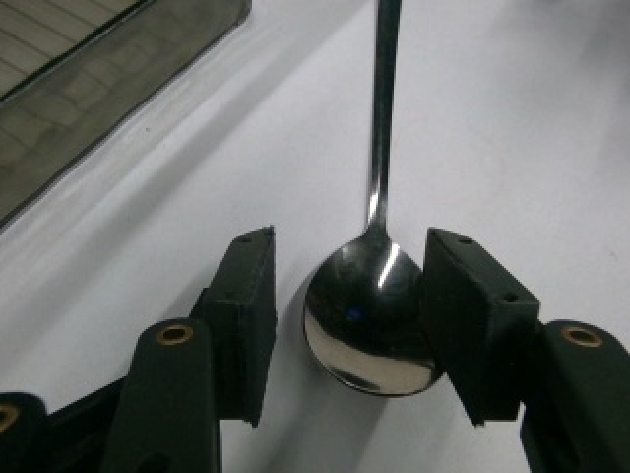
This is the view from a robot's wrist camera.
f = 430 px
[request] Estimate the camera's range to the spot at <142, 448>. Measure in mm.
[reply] ~47 millimeters
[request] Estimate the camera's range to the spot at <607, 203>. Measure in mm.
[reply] ~145 millimeters
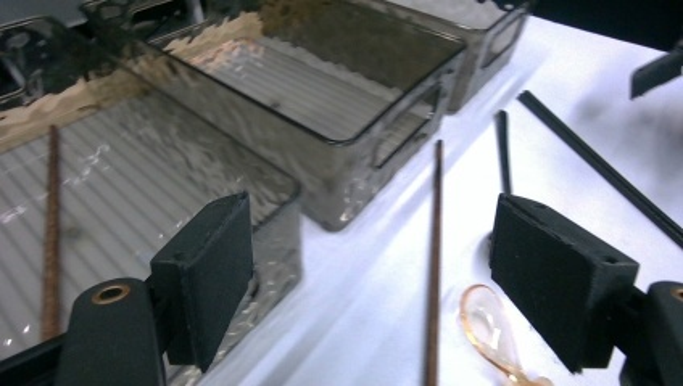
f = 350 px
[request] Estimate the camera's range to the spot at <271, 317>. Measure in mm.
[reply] ~189 millimeters
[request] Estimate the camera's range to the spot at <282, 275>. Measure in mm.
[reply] ~178 millimeters
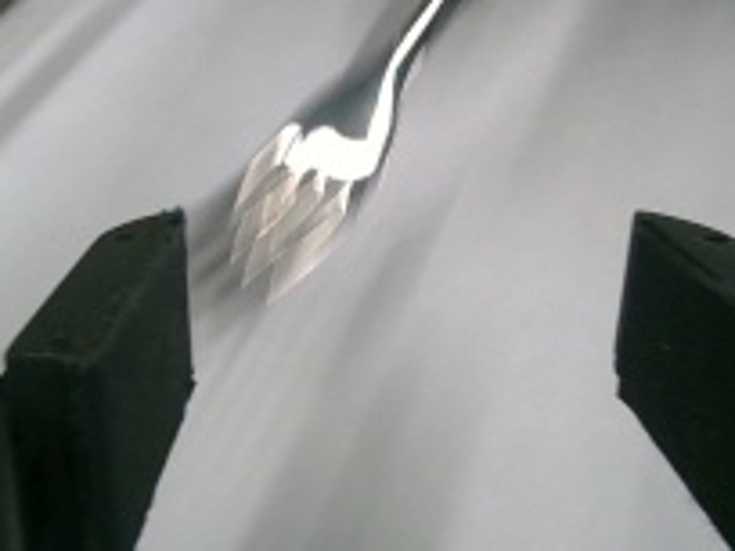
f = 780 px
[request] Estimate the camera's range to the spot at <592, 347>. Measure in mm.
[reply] ~193 millimeters
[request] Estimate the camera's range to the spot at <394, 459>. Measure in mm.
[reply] ~171 millimeters
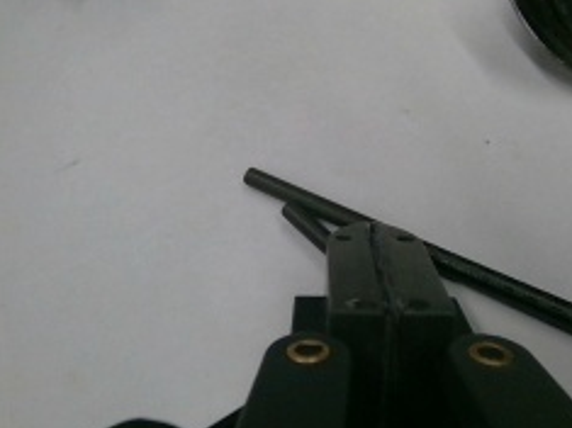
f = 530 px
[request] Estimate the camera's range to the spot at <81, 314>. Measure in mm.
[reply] ~119 millimeters
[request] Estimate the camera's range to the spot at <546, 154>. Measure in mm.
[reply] ~120 millimeters
